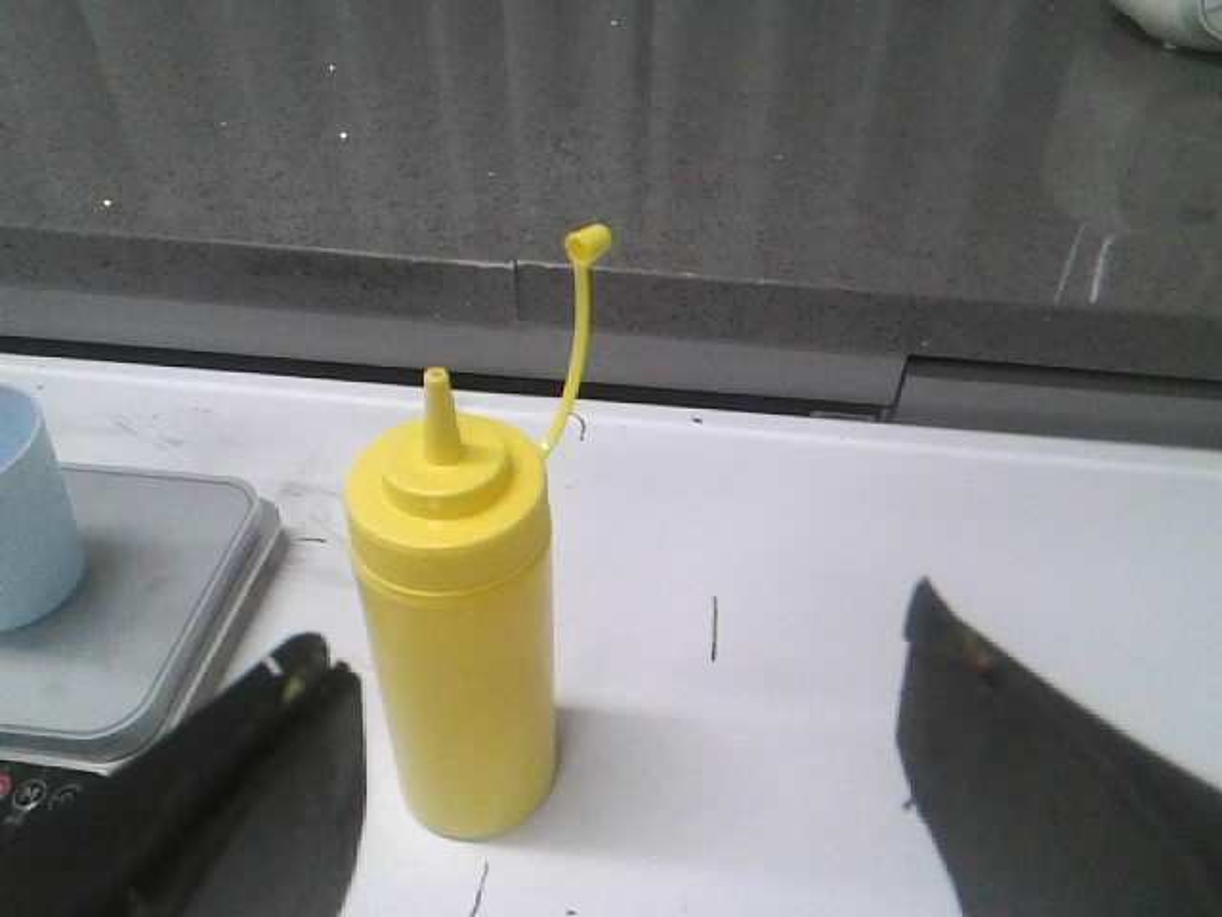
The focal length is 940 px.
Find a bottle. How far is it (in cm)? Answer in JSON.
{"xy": [447, 491], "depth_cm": 26.4}
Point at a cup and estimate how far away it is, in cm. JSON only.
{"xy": [41, 539], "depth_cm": 36.7}
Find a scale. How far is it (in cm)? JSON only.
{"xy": [104, 673], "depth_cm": 37.1}
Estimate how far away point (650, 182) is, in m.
0.59
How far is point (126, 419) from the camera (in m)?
0.55
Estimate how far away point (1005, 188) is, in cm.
59.6
